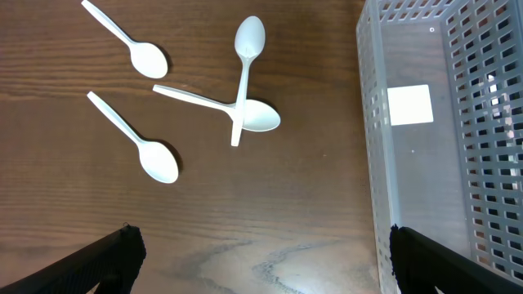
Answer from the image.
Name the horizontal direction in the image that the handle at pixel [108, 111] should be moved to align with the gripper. right
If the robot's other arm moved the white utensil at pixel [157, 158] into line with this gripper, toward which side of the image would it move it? right
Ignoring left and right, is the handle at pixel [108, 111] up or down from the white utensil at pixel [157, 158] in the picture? up
